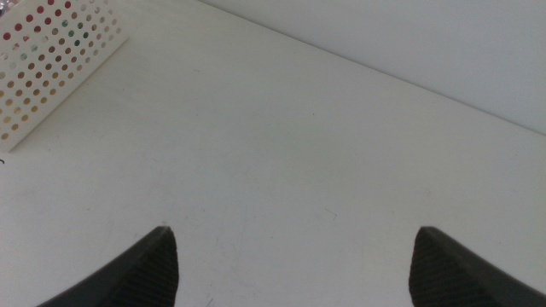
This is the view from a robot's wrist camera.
> The surface at (274, 53) to the surface at (30, 131), how far?
Approx. 33.9 centimeters.
> How far is the surface at (482, 262) from where the picture was taken?
Approx. 9.2 centimeters.
> Find the distance between the surface at (274, 53) and the camera.
Approx. 55.5 centimeters.
